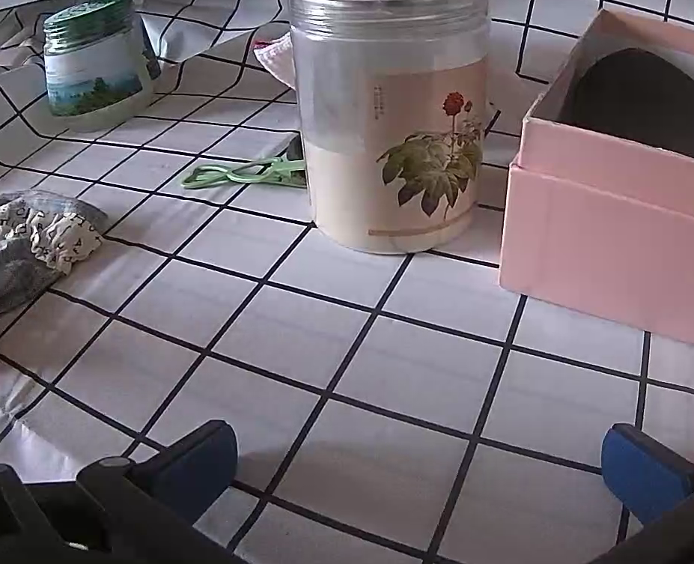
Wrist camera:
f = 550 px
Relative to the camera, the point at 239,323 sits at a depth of 188 millimetres.
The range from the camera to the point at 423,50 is 162 millimetres.
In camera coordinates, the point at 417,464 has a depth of 142 millimetres.
